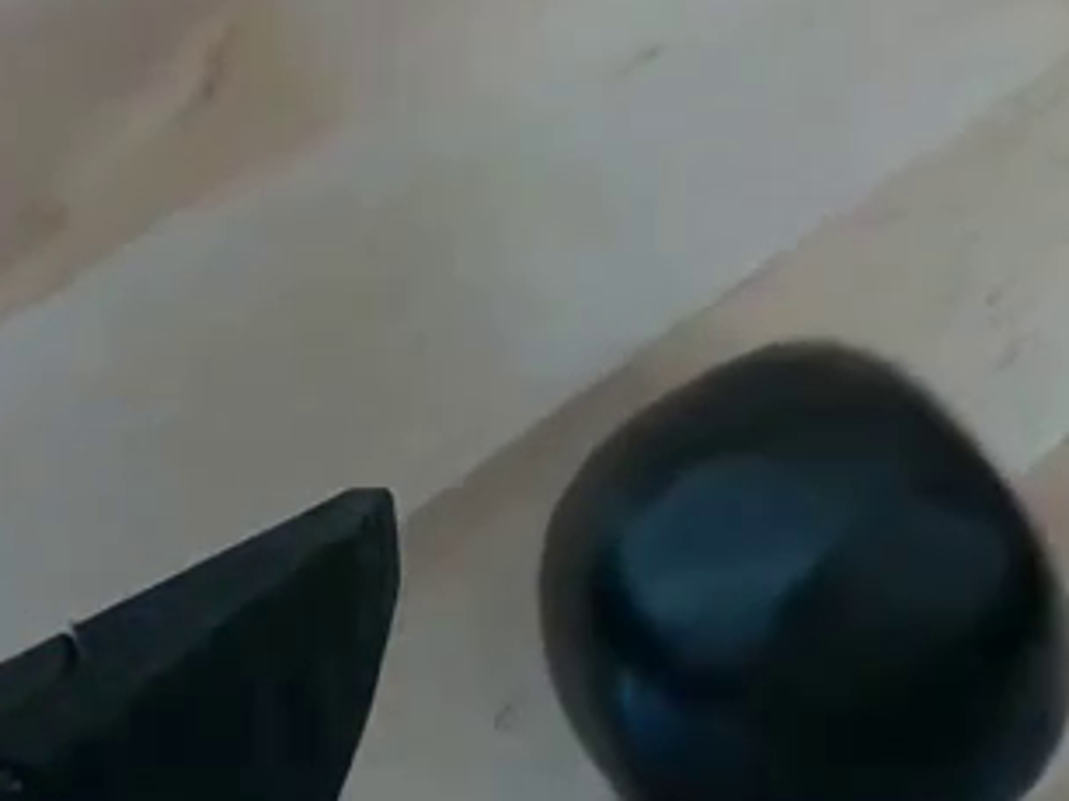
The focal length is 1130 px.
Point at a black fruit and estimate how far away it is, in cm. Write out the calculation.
Pixel: (806, 618)
Edges: (596, 766), (1007, 491)
Apparent size = √((1007 − 596)² + (766 − 491)²) = 495 px
True size ≈ 4.8 cm
Depth = focal length × true size ÷ apparent size = 1130 × 4.8 ÷ 495 = 11.0 cm
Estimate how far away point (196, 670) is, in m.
0.072
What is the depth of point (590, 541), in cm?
11.1
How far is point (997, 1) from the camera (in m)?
0.155
